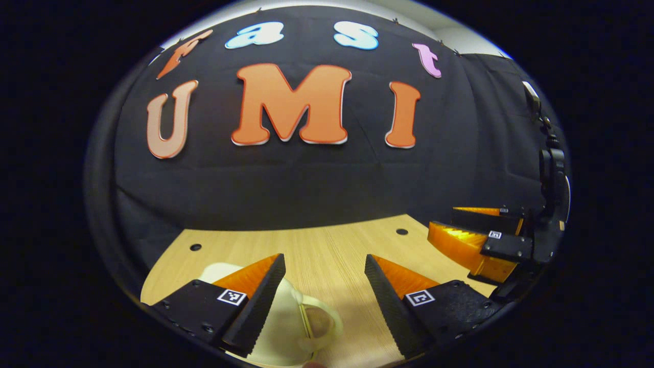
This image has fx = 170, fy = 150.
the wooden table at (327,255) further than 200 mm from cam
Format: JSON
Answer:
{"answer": true}
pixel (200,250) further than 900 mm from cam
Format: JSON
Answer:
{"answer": false}
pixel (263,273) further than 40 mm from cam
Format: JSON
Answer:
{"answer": true}
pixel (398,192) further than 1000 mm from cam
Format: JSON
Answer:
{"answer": false}
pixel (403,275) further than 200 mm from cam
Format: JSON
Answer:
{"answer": false}
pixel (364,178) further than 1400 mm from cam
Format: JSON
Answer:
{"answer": false}
